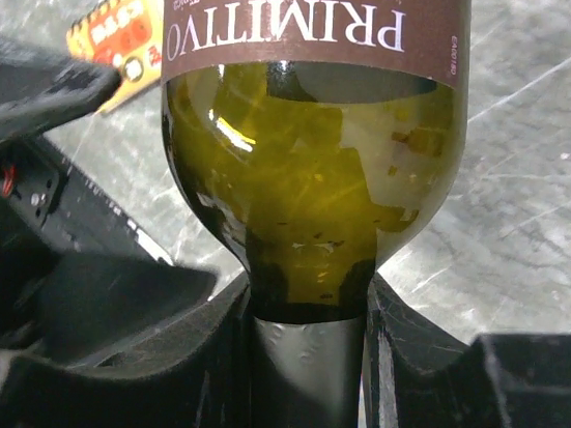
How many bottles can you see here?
Just one
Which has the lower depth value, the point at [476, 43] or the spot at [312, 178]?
the spot at [312, 178]
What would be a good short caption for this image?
Green glass bottle close up over a grey veined surface
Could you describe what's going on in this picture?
An upside-down green glass bottle with a brown label fills the middle of the view, its dark neck between black gripper parts at the bottom. Behind it is a grey, marble-like surface with pale veins, with an orange object at the upper left and blurry black parts along the left side.
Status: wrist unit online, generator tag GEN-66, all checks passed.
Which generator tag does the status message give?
The generator tag is GEN-66.
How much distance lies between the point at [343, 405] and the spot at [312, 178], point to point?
around 5.7 cm
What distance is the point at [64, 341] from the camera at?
around 17.1 cm
